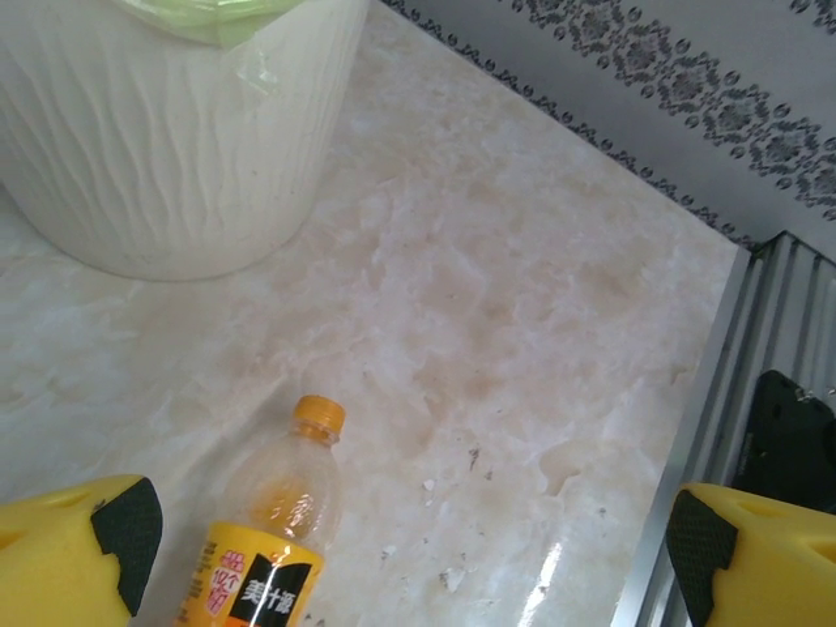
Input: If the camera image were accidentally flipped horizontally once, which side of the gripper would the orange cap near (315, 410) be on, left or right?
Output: right
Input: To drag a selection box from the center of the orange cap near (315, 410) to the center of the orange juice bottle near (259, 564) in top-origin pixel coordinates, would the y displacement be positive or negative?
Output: positive
